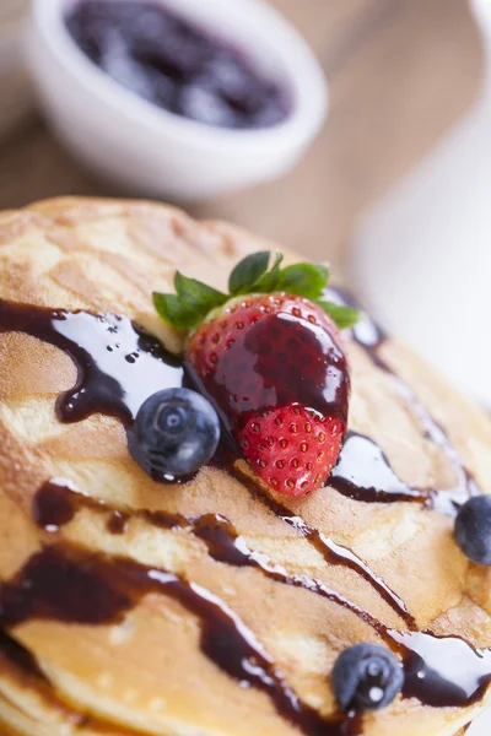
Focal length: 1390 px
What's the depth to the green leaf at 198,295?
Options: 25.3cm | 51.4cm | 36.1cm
25.3cm
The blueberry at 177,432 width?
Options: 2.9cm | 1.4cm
1.4cm
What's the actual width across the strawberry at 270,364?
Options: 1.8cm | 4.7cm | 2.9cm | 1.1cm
2.9cm
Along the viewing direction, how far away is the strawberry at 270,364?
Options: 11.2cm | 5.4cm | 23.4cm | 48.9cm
23.4cm
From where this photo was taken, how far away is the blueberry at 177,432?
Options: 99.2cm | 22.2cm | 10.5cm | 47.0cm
22.2cm
